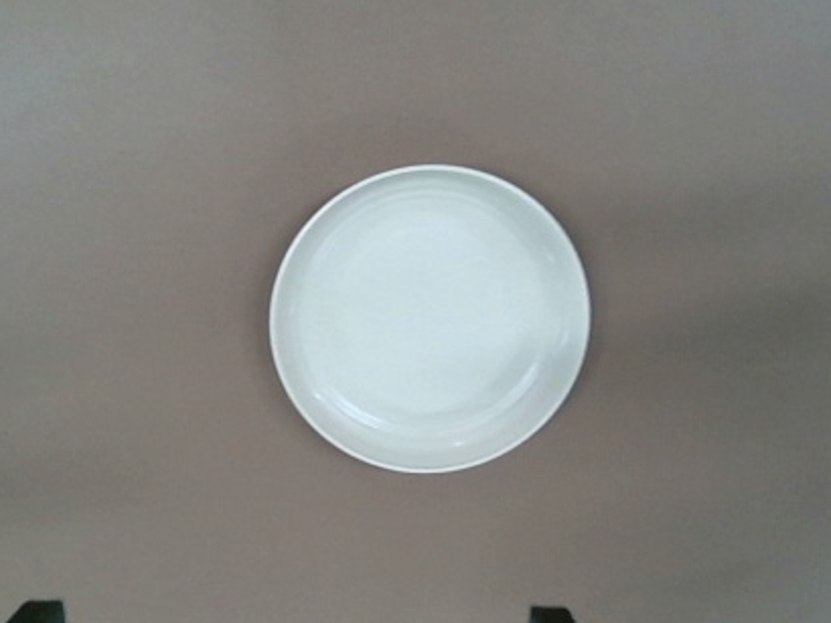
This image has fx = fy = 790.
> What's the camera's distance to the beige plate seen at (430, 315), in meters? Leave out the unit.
0.506
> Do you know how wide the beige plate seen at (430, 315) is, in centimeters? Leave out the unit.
20.0
